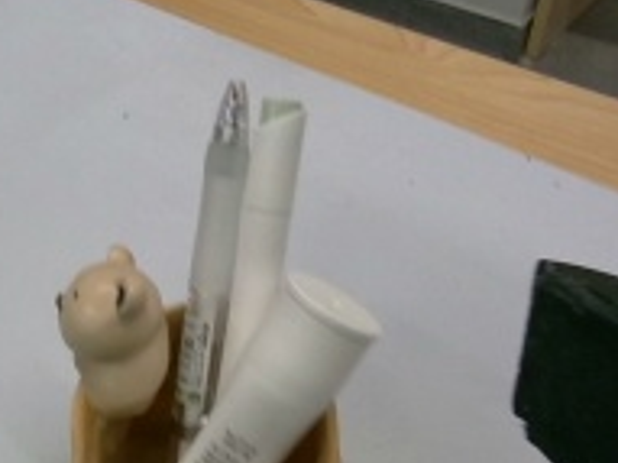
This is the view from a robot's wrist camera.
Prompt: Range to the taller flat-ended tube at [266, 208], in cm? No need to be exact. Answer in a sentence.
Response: Along the camera's viewing axis, the taller flat-ended tube at [266, 208] is 18 centimetres out.

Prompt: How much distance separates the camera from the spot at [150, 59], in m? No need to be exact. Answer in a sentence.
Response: The spot at [150, 59] appears at a camera distance of 0.43 metres.

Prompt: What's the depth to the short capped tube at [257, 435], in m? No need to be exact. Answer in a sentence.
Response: The depth of the short capped tube at [257, 435] is 0.16 metres.

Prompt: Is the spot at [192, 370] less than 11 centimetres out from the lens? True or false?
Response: false

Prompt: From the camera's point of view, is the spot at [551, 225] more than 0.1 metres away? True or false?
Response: true

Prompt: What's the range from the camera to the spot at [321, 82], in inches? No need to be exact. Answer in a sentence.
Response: The spot at [321, 82] is at a depth of 16 inches.

